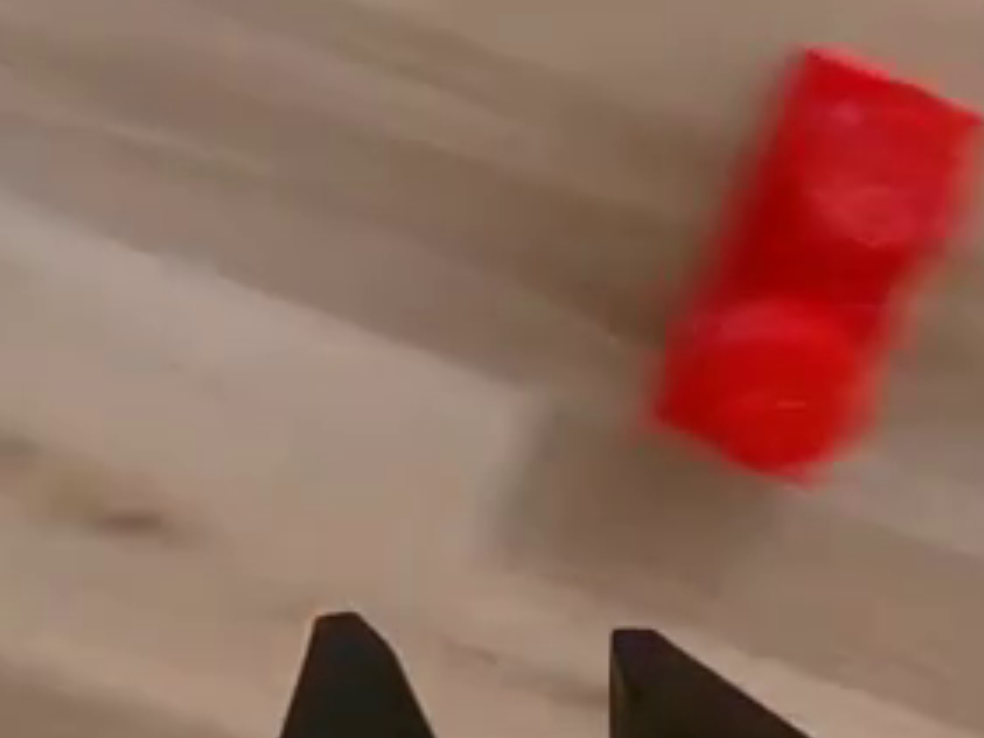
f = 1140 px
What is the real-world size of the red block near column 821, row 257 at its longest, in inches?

2.3 inches.

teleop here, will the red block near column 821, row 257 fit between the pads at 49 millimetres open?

Yep.

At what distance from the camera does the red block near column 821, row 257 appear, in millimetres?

166 millimetres.

